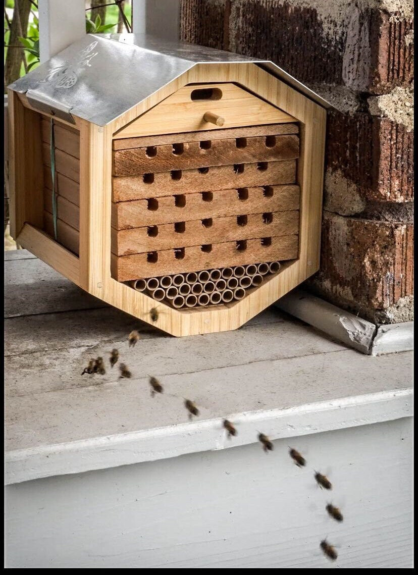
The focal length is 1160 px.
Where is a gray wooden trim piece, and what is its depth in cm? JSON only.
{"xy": [329, 319], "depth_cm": 85.9}
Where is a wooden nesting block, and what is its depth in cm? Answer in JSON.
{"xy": [205, 232], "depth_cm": 83.2}
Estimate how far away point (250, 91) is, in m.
0.81
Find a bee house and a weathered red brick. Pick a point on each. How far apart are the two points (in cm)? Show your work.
Bee house: pixel (167, 178), depth ≈ 81.1 cm
Weathered red brick: pixel (371, 156), depth ≈ 81.4 cm
Offset in the image plane ≈ 14.4 cm
Depth offset = 81.4 − 81.1 = 0.3 cm
Straight-line distance = √(offset in the image plane² + depth offset²) = √(14.4² + 0.3²) = 14.4 cm
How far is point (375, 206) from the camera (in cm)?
83.1
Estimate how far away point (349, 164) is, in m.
0.84
